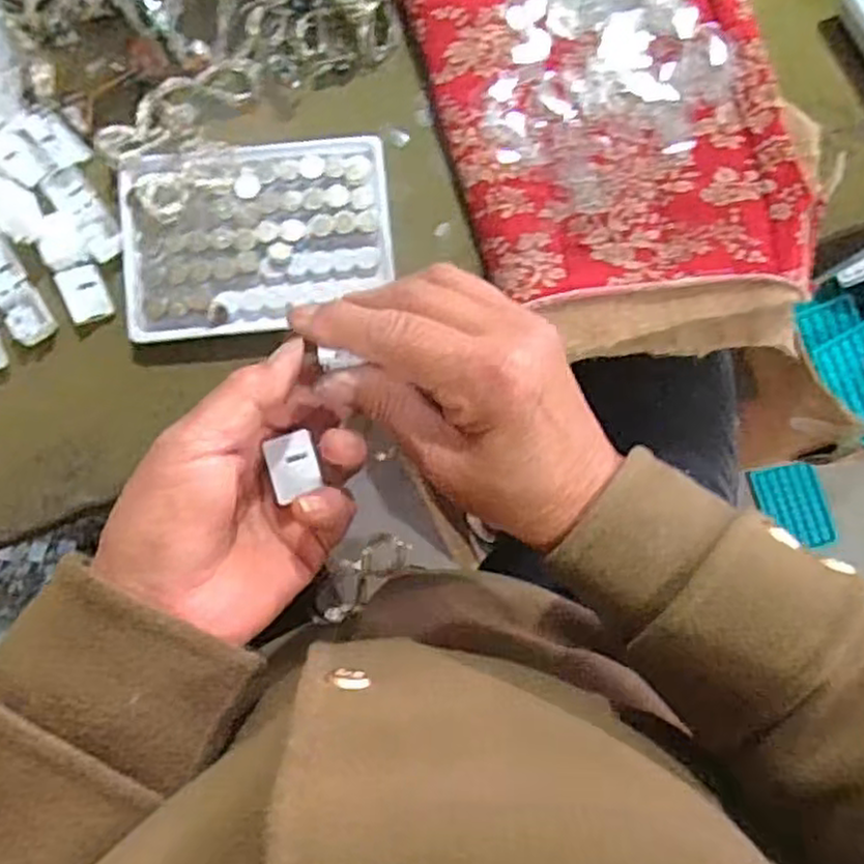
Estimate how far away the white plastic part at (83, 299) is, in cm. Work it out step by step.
Endpoints: (73, 267), (98, 322)
Actual size ~ 3.0 cm
Size in the image = sqrt((98 - 73)**2 + (322 - 267)**2) = 60 px
Focal length ~ 750 px
Distance from the camera = focal length * actual size / size in the image = 750 * 3.0 / 60 = 37.5 cm
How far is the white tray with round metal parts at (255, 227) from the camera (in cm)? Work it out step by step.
Endpoints: (121, 253), (390, 225)
Actual size ~ 13.1 cm
Size in the image = sqrt((390 - 121)**2 + (253 - 225)**2) = 270 px
Distance from the camera = focal length * actual size / size in the image = 750 * 13.1 / 270 = 36.4 cm
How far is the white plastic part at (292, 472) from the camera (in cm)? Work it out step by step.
Endpoints: (284, 434), (301, 497)
Actual size ~ 2.6 cm
Size in the image = sqrt((301 - 284)**2 + (497 - 434)**2) = 65 px
Distance from the camera = focal length * actual size / size in the image = 750 * 2.6 / 65 = 30.0 cm
